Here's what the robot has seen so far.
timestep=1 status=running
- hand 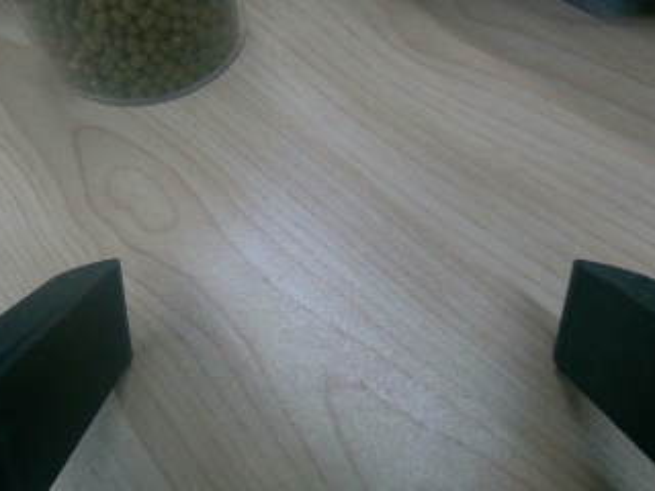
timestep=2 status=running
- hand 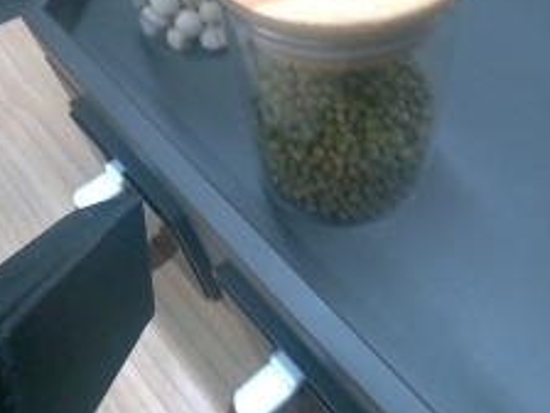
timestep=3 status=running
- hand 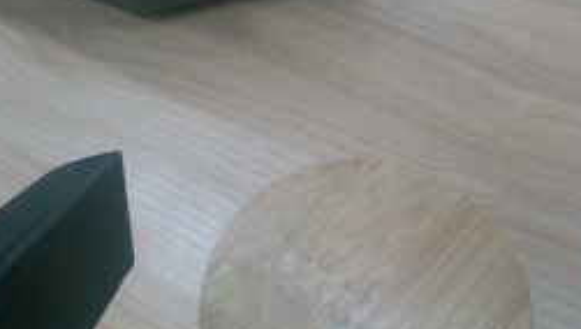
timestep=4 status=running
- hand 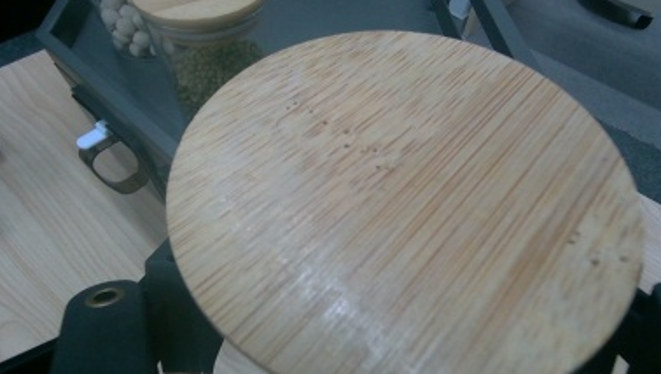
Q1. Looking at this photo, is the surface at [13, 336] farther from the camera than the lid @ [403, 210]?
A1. Yes.

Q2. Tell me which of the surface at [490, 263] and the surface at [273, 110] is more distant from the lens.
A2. The surface at [273, 110].

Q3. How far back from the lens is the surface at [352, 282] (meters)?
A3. 0.061 m.

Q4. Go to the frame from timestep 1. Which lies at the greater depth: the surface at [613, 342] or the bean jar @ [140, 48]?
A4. The bean jar @ [140, 48].

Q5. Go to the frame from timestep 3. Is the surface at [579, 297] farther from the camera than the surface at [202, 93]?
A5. No.

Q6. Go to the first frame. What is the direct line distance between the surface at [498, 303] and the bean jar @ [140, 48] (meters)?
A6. 0.098 m.

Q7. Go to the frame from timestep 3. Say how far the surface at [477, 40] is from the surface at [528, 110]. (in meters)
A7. 0.051 m.

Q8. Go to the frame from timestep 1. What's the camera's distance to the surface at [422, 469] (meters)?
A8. 0.078 m.

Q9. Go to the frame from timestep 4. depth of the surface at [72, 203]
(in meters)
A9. 0.350 m.

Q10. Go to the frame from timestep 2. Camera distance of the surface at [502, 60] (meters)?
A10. 0.209 m.

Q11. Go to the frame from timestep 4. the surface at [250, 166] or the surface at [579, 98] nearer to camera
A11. The surface at [250, 166].

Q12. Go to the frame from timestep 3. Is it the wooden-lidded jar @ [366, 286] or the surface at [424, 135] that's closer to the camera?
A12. The wooden-lidded jar @ [366, 286].

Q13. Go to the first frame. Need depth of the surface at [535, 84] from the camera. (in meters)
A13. 0.121 m.

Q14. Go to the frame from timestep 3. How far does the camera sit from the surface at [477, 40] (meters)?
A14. 0.257 m.

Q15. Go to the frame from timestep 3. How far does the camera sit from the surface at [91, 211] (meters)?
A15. 0.083 m.

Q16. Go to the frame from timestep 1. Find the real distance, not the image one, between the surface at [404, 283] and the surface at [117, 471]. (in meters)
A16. 0.064 m.

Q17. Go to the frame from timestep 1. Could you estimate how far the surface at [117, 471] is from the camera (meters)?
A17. 0.075 m.

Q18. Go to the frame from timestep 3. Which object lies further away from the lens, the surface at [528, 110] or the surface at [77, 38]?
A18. The surface at [77, 38].

